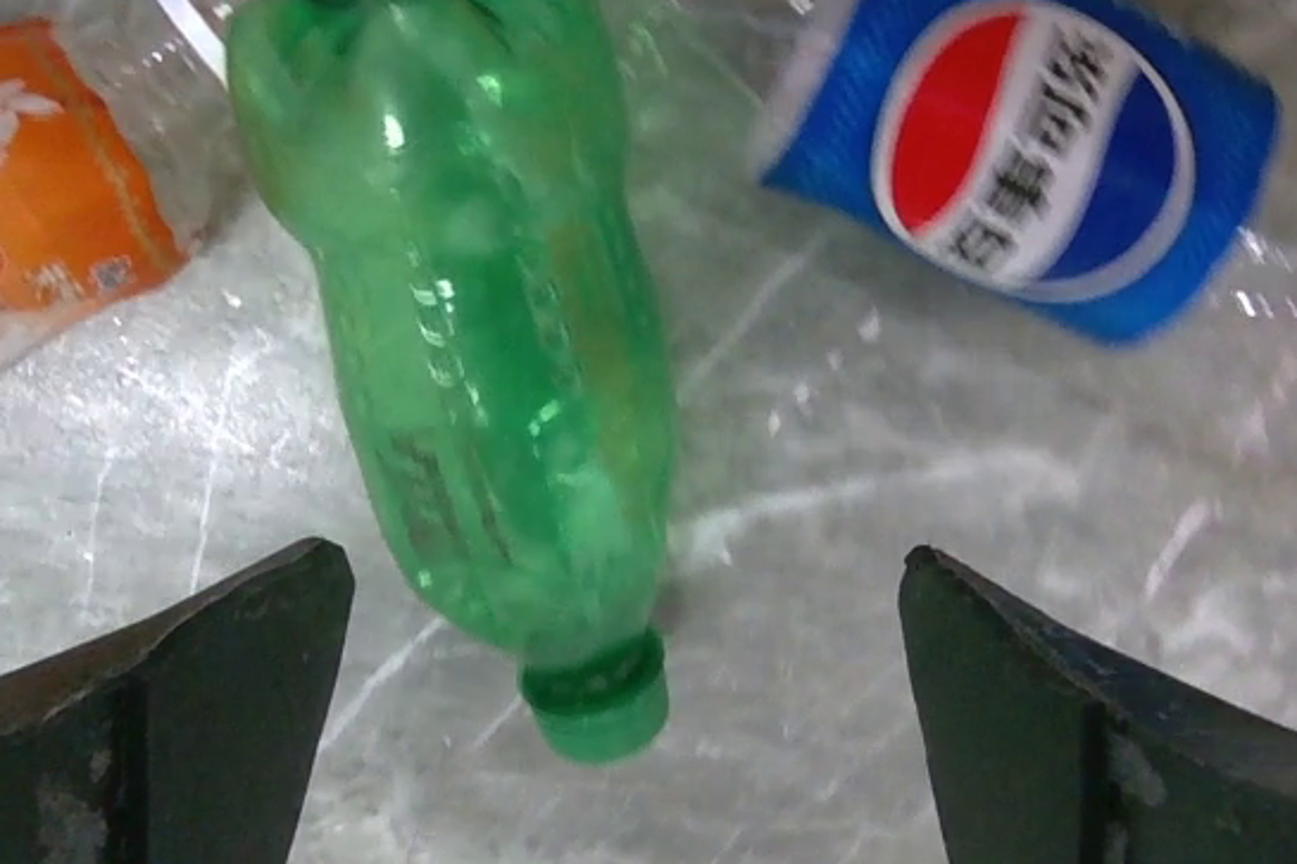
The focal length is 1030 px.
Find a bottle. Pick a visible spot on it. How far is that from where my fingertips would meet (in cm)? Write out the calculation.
Where the fingertips would meet: pixel (621, 563), depth: about 14.9 cm
Bottle: pixel (424, 77), depth: about 14.3 cm
Ahead = object depth - fingertip depth = 14.3 - 14.9 = -0.6 cm
Right of the fingertips: about -2.7 cm
Down from the fingertips: about -6.8 cm
Distance = sqrt(ahead^2 + right^2 + down^2) = sqrt((-0.6)^2 + (-2.7)^2 + (-6.8)^2) = 7.3 cm
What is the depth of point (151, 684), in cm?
9.2
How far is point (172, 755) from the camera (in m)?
0.096
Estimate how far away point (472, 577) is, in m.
0.182
